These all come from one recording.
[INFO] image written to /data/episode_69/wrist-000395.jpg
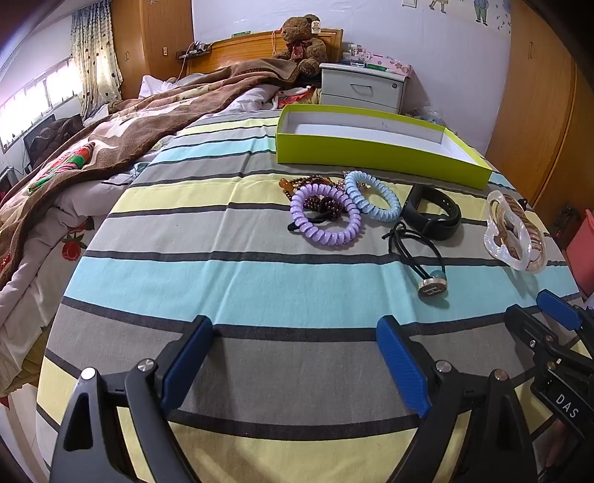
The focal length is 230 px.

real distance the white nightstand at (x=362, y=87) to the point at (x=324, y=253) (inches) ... 41.3
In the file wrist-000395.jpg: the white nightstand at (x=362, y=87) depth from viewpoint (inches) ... 31.6
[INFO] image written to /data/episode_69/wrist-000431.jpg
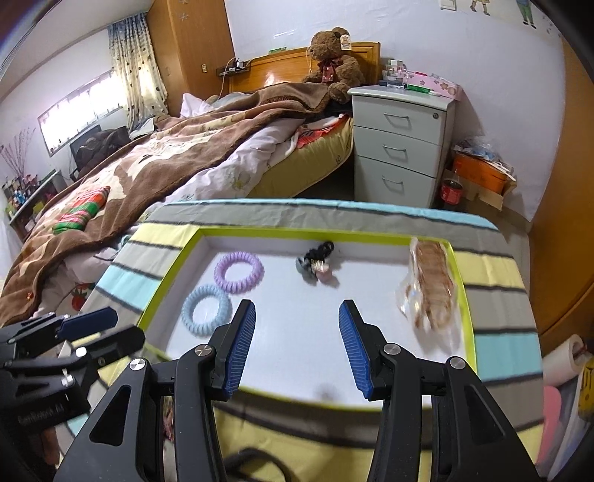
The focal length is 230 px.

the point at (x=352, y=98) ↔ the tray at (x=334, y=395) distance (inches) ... 37.8
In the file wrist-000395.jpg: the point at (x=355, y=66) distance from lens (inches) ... 32.9
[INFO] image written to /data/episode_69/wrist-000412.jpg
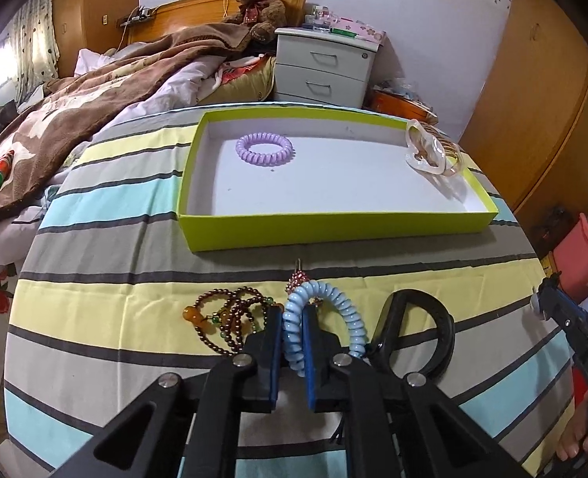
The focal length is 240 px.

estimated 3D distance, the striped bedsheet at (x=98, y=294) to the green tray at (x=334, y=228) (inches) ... 6.5
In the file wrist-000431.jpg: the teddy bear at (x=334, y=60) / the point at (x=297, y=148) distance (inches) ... 22.5
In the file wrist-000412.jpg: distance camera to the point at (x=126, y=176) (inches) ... 7.5
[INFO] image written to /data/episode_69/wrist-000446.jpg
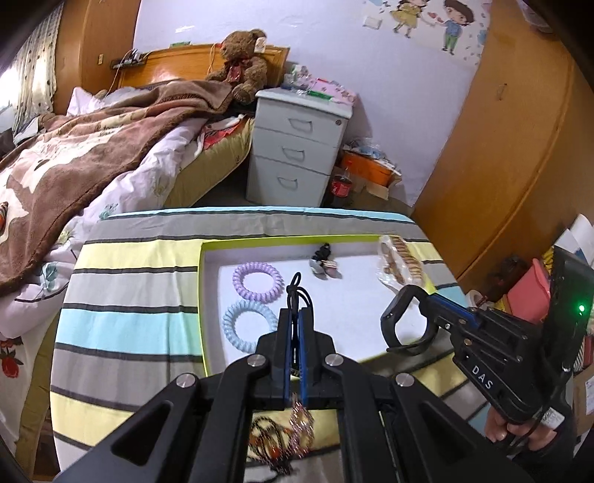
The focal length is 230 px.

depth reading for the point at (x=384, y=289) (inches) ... 11.2
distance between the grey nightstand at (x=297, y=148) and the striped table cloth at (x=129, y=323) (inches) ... 36.4
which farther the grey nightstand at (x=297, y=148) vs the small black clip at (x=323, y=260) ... grey nightstand
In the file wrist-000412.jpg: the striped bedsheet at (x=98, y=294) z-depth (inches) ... 4.7
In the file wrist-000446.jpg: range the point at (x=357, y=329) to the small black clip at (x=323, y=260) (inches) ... 3.6
